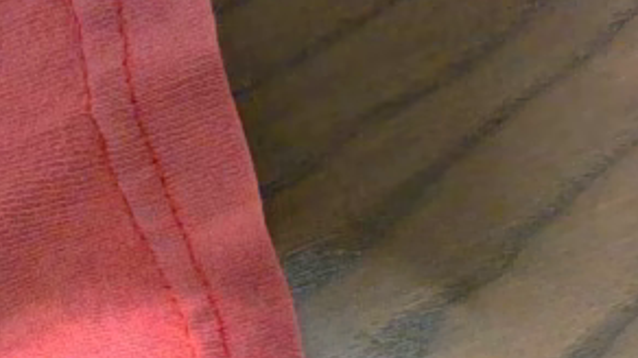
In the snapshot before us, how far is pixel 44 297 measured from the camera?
10.8 cm

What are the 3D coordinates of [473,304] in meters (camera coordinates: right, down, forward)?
(0.026, 0.022, 0.124)

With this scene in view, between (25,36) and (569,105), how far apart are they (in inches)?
3.45

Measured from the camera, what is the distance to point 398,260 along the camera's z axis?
12.1cm

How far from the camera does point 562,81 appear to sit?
124mm

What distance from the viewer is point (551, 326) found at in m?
0.127

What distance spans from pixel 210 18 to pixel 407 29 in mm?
31

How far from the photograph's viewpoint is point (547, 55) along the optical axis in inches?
4.86

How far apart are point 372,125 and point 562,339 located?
0.167 feet

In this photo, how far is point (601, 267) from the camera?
128mm

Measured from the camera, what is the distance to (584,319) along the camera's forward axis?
0.422 ft

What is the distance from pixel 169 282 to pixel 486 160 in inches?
2.19

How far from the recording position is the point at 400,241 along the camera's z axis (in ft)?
0.395

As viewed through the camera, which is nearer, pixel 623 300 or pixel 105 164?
pixel 105 164

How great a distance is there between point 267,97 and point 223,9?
0.015 m

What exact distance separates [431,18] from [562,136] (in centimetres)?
3.0

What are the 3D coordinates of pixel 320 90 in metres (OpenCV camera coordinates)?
(0.000, -0.014, 0.116)

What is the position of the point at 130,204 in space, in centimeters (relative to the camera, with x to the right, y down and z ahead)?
(-3.0, 0.4, 11.0)

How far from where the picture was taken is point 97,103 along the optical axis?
0.354 feet
